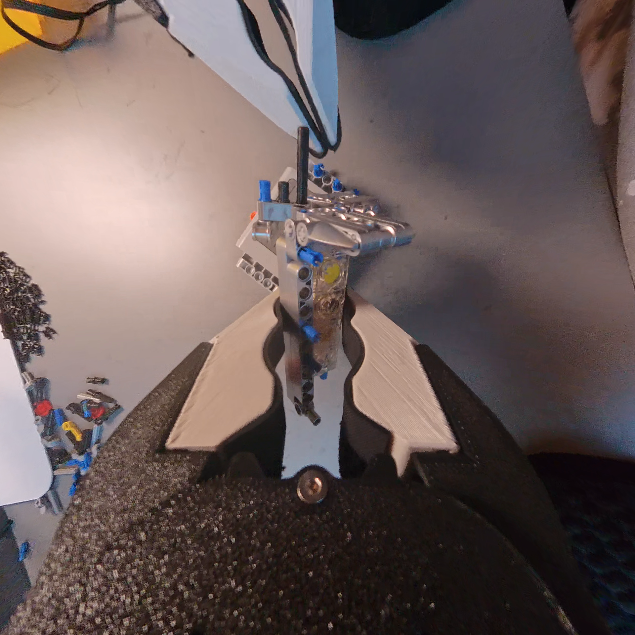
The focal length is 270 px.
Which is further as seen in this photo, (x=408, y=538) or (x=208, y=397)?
(x=208, y=397)

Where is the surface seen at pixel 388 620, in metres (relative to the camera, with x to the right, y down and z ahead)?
(0.010, 0.043, 0.038)

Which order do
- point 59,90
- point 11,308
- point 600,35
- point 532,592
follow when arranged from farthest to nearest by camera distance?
point 11,308 > point 59,90 > point 600,35 > point 532,592

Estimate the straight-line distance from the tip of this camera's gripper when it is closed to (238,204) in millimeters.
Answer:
121

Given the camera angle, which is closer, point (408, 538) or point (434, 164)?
point (408, 538)

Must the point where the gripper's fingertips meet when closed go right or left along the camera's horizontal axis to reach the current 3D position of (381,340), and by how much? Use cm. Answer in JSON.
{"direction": "right", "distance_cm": 2.4}

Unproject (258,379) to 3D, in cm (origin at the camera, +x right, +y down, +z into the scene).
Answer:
(-1.8, 1.9, 8.1)

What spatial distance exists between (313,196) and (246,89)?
0.176 ft

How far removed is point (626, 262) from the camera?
7.35 inches

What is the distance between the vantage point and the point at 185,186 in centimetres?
22.3

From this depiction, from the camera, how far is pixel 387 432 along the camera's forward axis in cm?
6.6

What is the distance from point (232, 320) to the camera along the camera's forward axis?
22.7 centimetres

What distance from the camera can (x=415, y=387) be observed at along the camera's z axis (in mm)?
78

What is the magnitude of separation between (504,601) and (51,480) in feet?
1.242

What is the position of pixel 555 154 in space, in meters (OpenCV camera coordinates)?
(0.167, -0.114, 0.187)

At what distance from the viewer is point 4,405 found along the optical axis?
0.257m

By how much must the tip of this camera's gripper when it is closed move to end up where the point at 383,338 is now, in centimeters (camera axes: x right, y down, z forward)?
(2.4, 2.2, -5.5)

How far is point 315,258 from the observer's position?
98 mm

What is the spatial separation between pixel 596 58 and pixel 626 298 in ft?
0.540

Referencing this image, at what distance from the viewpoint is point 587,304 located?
0.629 ft

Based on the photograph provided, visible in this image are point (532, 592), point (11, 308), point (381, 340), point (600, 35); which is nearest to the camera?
point (532, 592)

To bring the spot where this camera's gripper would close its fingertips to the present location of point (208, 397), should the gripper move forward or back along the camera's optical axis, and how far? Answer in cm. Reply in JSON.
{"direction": "back", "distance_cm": 7.8}

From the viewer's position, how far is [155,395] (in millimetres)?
75

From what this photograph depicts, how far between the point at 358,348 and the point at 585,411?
216 mm

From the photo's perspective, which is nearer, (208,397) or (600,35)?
(208,397)

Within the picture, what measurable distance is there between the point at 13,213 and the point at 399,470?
37.2 centimetres

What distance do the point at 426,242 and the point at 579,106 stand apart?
13.2cm
